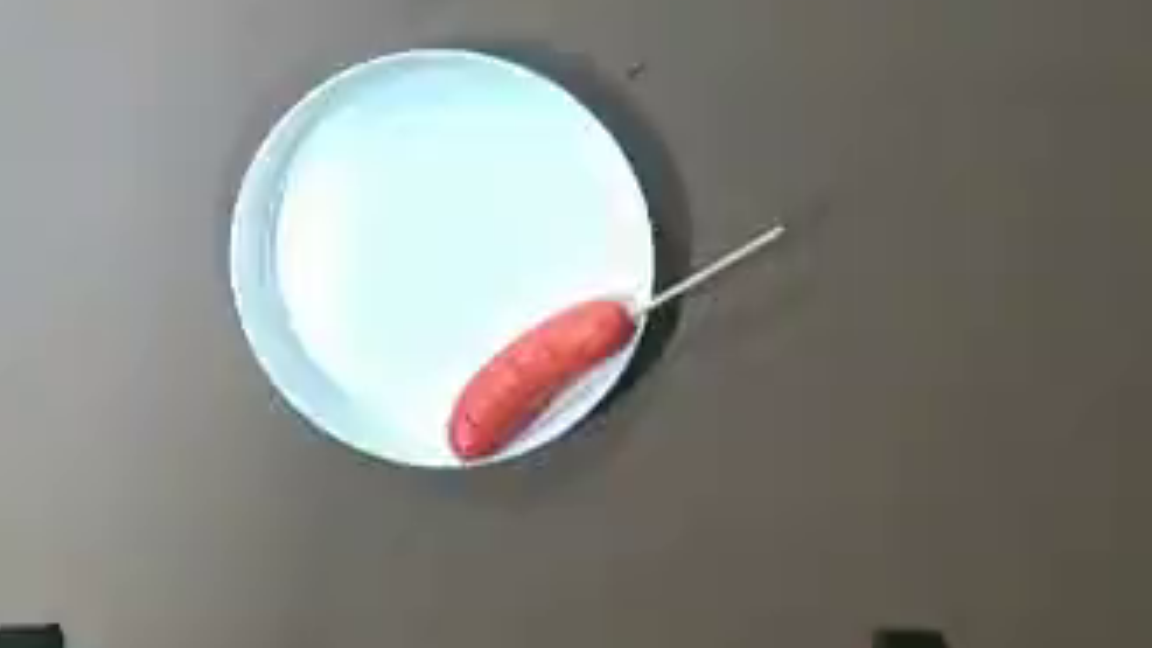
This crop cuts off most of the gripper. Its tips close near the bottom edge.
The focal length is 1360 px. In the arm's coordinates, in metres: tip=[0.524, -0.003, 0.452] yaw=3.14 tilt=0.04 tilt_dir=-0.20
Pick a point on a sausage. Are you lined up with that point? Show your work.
Sausage: at (576, 338)
Where the gripper would land: (576, 184)
Offset right in the picture ≈ 0.000 m
Offset up in the picture ≈ -0.063 m
Picture right, in the arm's axes = (cos(yaw), sin(yaw)) = (cos(3.14), sin(3.14)) = (-1.000, 0.002)
Picture up, in the arm's axes = (-sin(yaw), cos(yaw)) = (-0.002, -1.000)
Move = offset right * picture right + offset up * picture up = 0.000 * (-1.000, 0.002) + (-0.063) * (-0.002, -1.000) = (0.000, 0.063) m
Goal = tip + move = (0.524, -0.003) + (0.000, 0.063) = (0.524, 0.060) m
Distance to move = sqrt(0.000^2 + 0.063^2) = 0.063 m
Lined up (within 0.02 m)? 0.063 >= 0.02, so no
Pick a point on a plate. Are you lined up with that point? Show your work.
Plate: at (435, 197)
Where the gripper would land: (576, 184)
Offset right in the picture ≈ -0.061 m
Offset up in the picture ≈ -0.006 m
Picture right, in the arm's axes = (cos(yaw), sin(yaw)) = (cos(3.14), sin(3.14)) = (-1.000, 0.002)
Picture up, in the arm's axes = (-sin(yaw), cos(yaw)) = (-0.002, -1.000)
Move = offset right * picture right + offset up * picture up = -0.061 * (-1.000, 0.002) + (-0.006) * (-0.002, -1.000) = (0.061, 0.006) m
Goal = tip + move = (0.524, -0.003) + (0.061, 0.006) = (0.585, 0.003) m
Distance to move = sqrt(0.061^2 + 0.006^2) = 0.061 m
Lined up (within 0.02 m)? 0.061 >= 0.02, so no
